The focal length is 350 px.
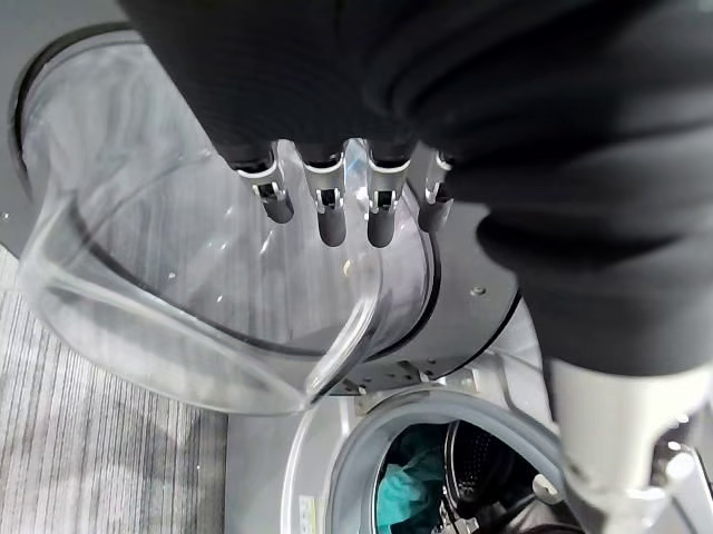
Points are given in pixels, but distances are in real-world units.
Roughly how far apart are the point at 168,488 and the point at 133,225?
0.54 m

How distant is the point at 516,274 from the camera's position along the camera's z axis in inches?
3.08

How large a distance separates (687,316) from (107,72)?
0.855ft

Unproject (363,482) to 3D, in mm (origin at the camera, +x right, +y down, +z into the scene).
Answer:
(0, 262, 476)

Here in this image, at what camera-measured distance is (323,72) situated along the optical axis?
6.7cm

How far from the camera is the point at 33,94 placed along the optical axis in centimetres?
20.2

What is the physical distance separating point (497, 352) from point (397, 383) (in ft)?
0.38

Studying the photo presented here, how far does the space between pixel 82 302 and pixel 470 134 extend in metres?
0.27

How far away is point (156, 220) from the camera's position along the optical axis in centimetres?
23.5

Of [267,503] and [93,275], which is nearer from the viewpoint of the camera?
[93,275]

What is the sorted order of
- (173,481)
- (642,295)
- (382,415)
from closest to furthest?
(642,295)
(382,415)
(173,481)

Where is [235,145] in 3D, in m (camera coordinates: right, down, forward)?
(-0.034, -0.039, 0.094)

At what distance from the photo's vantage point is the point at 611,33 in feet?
0.14

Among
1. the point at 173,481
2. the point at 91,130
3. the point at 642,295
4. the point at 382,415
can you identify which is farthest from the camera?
the point at 173,481

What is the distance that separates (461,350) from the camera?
0.32m

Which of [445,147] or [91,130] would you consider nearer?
[445,147]

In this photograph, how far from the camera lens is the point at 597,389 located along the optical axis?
0.08 metres

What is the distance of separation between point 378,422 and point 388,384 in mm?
62

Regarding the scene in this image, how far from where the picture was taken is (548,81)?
5.0cm

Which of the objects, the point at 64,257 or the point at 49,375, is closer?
the point at 64,257

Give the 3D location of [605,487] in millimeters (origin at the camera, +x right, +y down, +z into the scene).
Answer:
(60, 50, 87)

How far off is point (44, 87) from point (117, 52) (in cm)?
5.8

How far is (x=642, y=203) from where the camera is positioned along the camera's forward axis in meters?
0.05
